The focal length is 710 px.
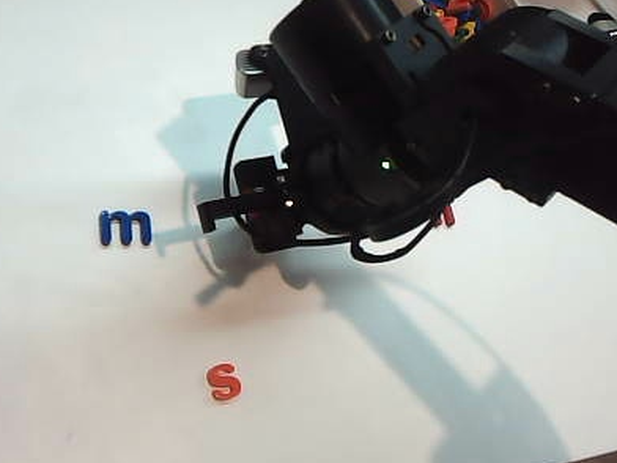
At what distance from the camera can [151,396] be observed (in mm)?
458

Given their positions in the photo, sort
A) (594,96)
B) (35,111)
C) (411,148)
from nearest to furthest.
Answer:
(594,96)
(411,148)
(35,111)

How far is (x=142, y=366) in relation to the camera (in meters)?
0.462

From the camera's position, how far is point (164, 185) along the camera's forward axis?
513mm

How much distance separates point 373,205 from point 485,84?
0.359ft

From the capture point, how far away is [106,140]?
507mm

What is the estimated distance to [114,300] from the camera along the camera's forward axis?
46.9 cm

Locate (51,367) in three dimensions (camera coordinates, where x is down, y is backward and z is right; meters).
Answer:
(0.083, -0.440, -0.157)

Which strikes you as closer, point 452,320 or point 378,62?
point 378,62

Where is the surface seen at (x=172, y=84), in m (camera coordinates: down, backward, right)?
(-0.113, -0.546, -0.104)

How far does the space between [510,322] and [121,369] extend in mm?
320

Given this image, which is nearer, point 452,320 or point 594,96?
point 594,96

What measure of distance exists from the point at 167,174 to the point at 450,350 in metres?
0.257

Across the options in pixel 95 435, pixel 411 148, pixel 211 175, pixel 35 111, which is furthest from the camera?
pixel 211 175

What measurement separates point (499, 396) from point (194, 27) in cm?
38.1

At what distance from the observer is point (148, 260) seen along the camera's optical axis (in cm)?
48.9

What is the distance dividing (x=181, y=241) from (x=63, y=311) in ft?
0.301

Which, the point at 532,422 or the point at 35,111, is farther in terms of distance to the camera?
the point at 532,422

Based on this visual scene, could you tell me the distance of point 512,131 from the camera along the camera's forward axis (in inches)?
11.17

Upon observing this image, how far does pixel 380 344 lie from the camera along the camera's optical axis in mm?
538

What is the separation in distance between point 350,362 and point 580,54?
0.981 feet

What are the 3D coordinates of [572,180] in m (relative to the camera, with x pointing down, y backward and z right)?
(-0.020, -0.281, 0.104)

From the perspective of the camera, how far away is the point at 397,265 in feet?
1.871
